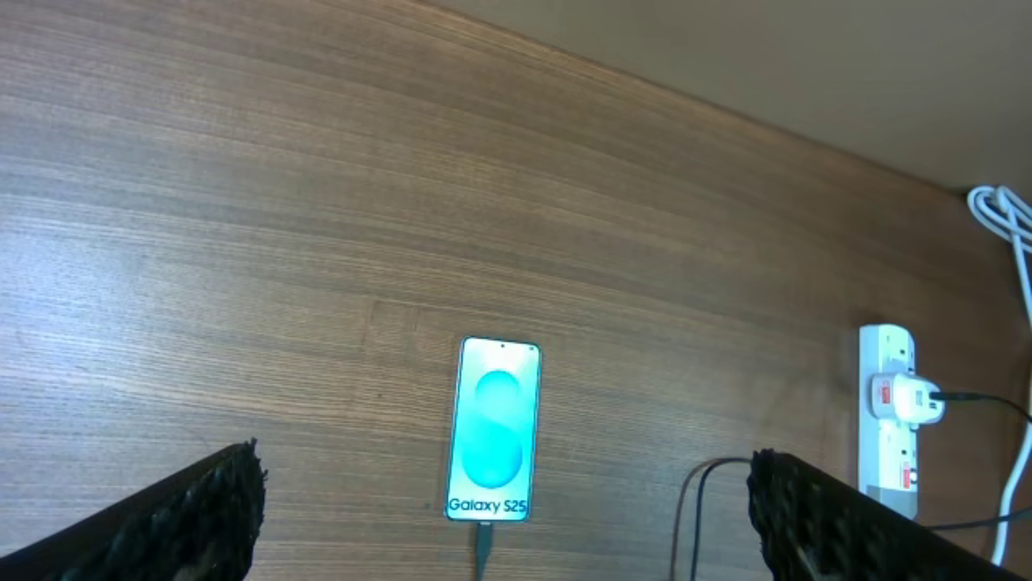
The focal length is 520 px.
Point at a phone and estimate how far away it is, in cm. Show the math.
Pixel: (500, 363)
Edges: (486, 520), (501, 340)
Size in pixels = √((501 − 486)² + (520 − 340)²) = 181 px
Real size ≈ 14.5 cm
Depth = focal length × real size / size in pixels = 520 × 14.5 / 181 = 41.7 cm
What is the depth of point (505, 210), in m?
0.477
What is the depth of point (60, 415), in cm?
34.7
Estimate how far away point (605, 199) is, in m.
0.514
